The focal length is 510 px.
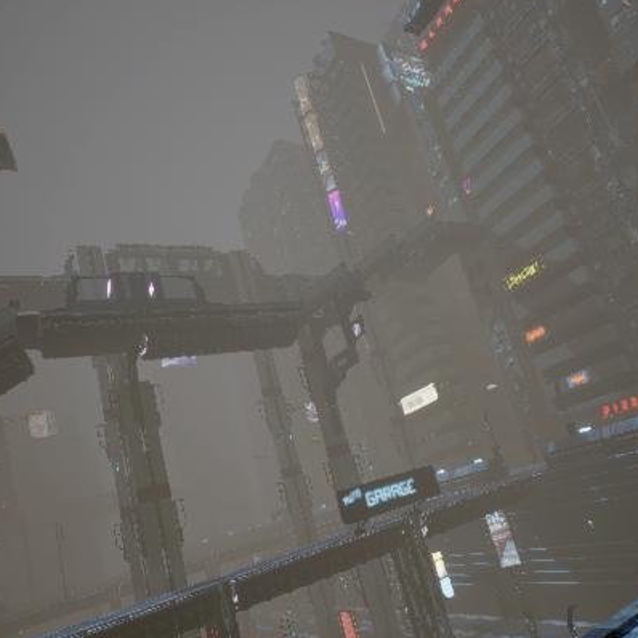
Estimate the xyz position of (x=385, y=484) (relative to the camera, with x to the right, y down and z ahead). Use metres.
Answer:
(4.36, 10.69, 31.71)

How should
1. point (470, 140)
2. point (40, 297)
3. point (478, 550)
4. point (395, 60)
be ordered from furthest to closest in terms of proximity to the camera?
point (395, 60)
point (470, 140)
point (40, 297)
point (478, 550)

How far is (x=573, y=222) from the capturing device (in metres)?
48.4

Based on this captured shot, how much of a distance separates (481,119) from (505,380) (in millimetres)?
28870

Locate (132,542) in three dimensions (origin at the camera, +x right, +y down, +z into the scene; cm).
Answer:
(-1599, 1963, 4507)

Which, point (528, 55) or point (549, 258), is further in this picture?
point (528, 55)

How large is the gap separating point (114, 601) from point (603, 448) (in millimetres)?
68224

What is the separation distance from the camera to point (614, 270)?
4637cm

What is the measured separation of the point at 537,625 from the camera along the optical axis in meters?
38.7

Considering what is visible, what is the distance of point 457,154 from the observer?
6403 cm

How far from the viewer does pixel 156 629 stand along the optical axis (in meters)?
25.6

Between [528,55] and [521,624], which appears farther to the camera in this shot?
[528,55]

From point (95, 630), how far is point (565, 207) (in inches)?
1987

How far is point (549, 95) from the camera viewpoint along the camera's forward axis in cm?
5232

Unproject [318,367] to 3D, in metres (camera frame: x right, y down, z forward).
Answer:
(0.17, 4.76, 48.27)

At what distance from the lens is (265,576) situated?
28.5 m

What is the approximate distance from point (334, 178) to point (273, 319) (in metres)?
46.3

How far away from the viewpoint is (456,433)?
212 feet

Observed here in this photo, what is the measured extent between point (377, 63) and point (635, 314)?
5744cm

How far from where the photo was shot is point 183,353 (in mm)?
39819

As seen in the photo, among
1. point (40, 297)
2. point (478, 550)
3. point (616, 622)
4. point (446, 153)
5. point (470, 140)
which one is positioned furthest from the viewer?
point (446, 153)

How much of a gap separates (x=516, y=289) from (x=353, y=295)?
64.0 feet

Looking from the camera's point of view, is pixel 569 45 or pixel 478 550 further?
pixel 569 45
